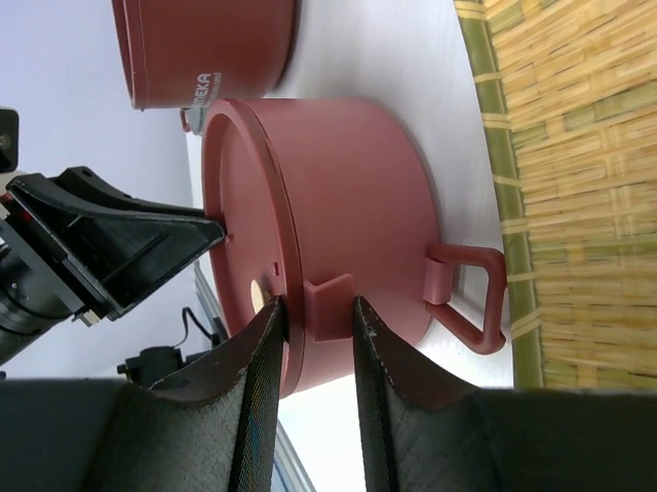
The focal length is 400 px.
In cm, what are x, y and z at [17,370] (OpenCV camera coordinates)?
(-61.3, 23.9, 78.4)

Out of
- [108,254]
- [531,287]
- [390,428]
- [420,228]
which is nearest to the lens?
[390,428]

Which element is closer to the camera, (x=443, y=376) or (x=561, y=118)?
(x=443, y=376)

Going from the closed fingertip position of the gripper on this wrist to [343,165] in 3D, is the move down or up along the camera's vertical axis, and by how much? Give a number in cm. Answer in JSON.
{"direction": "up", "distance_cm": 5.2}

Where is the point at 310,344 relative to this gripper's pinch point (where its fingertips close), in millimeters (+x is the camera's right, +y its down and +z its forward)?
(-3, 16, 3)

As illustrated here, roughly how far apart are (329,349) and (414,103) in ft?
0.357

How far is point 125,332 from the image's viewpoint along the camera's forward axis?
859 millimetres

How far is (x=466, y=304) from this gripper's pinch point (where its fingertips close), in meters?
0.061

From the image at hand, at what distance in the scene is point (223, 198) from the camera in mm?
258

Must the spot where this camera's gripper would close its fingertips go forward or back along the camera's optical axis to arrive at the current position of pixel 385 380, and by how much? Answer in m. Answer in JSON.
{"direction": "back", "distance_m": 0.072}

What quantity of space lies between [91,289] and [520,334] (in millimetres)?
239

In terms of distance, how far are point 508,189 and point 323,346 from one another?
87mm

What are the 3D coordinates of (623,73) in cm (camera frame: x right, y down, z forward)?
(7.3, -4.4, 9.8)

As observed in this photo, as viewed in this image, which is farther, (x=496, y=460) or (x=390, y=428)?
(x=390, y=428)

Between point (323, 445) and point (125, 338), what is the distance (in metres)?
0.685

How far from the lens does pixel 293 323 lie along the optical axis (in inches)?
5.77

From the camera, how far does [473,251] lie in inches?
5.64

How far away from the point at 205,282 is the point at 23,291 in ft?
1.723

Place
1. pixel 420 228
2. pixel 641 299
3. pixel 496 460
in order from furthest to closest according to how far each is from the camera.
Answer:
pixel 420 228, pixel 641 299, pixel 496 460

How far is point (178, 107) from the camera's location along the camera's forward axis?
10.80 inches

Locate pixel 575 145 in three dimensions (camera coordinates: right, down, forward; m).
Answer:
(0.069, -0.029, 0.111)

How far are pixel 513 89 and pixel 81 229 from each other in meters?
0.243

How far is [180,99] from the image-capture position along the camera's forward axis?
262 millimetres

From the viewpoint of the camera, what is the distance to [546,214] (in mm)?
119

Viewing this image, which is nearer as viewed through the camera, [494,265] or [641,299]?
[641,299]

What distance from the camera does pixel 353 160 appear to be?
157 millimetres

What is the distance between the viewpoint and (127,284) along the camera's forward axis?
25.6 centimetres
